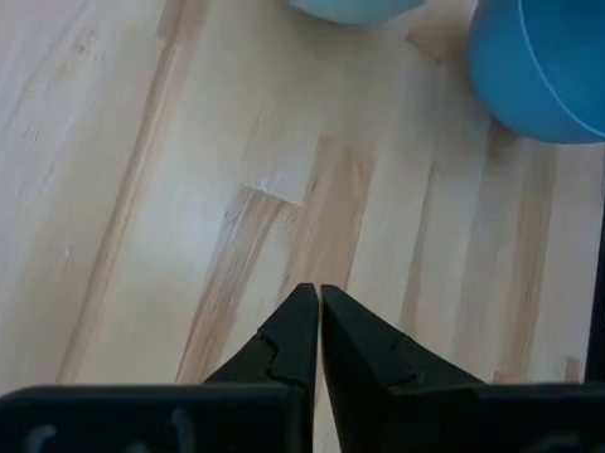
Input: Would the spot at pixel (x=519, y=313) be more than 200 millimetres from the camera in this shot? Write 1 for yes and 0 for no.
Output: 1
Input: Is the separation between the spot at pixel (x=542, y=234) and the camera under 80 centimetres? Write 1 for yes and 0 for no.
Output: 1
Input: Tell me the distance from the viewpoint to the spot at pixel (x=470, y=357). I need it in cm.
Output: The distance from the camera to the spot at pixel (x=470, y=357) is 29.0 centimetres.
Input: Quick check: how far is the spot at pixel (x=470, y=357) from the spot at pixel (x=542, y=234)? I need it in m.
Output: The spot at pixel (x=470, y=357) and the spot at pixel (x=542, y=234) sit about 0.120 metres from each other.
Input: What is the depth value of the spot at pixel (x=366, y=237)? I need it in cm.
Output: The camera sees the spot at pixel (x=366, y=237) at a depth of 26.5 centimetres.
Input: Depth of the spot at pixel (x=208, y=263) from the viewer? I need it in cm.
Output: The camera sees the spot at pixel (x=208, y=263) at a depth of 22.1 centimetres.
